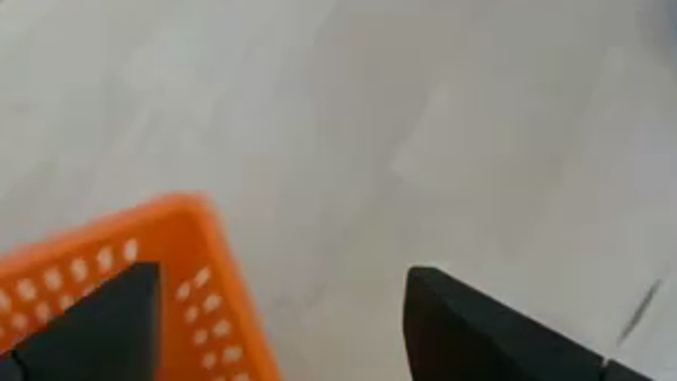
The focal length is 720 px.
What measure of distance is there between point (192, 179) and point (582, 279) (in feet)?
0.450

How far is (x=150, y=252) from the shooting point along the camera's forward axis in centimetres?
17.9

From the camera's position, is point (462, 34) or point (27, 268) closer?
point (27, 268)

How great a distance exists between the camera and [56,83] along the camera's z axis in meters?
0.225

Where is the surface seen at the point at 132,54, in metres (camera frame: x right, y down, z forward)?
(-0.070, -0.046, 0.235)

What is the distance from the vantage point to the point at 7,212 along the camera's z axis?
0.695ft

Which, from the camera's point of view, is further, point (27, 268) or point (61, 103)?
point (61, 103)

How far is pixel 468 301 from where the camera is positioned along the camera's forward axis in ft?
0.312

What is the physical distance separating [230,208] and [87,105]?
5.8cm

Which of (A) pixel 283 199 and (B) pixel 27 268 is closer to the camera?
(B) pixel 27 268

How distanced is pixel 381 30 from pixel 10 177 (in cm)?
13.9

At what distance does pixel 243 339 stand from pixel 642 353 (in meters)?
0.151

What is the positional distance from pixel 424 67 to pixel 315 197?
64 mm

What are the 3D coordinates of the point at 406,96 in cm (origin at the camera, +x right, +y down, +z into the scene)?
(2.2, -3.3, 26.1)

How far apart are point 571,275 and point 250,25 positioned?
139mm

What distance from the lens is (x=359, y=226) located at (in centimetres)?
24.5

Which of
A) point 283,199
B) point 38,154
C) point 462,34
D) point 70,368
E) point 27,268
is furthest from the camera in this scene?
point 462,34

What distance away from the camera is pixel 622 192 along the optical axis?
276 mm

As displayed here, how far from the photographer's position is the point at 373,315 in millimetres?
239

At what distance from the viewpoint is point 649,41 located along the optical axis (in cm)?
29.6

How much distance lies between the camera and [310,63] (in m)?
0.254

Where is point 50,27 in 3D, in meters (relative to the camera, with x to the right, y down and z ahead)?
(-0.097, -0.055, 0.229)

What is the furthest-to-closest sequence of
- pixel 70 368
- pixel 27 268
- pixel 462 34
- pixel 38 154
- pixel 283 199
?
pixel 462 34, pixel 283 199, pixel 38 154, pixel 27 268, pixel 70 368
